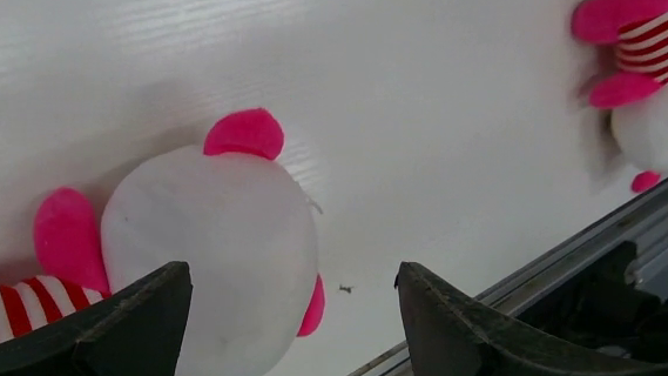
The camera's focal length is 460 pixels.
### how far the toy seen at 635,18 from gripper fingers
38 centimeters

